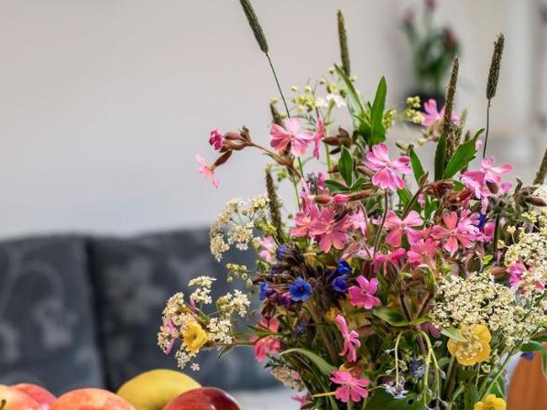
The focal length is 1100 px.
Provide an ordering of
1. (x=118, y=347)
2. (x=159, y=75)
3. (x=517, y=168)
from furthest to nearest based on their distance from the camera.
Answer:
1. (x=517, y=168)
2. (x=159, y=75)
3. (x=118, y=347)

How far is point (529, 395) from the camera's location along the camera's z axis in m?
1.28

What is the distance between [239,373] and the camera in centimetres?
297

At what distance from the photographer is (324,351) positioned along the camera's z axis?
83 cm

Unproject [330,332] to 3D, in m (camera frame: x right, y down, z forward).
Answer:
(0.04, 0.10, 0.82)

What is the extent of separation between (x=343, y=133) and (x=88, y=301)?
212cm

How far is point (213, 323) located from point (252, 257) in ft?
6.92

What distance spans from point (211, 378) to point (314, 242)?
213 cm

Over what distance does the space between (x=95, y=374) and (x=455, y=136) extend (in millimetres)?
2093

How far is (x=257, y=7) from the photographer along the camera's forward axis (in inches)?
143

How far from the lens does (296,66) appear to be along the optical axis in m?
3.74

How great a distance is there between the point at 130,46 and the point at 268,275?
2605 mm

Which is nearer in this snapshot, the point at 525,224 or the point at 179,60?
the point at 525,224

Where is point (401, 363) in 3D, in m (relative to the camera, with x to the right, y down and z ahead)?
(0.09, 0.11, 0.78)

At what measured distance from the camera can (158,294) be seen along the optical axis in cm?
289

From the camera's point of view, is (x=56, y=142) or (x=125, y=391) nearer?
(x=125, y=391)

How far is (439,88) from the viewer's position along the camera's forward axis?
3904mm

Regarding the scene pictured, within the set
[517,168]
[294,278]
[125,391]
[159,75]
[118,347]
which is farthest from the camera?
[517,168]

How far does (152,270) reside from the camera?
2.91 metres

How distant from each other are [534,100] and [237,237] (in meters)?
3.43

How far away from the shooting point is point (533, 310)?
784 mm

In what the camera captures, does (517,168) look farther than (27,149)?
Yes

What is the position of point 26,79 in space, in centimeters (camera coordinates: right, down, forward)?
(-71, -36, 313)
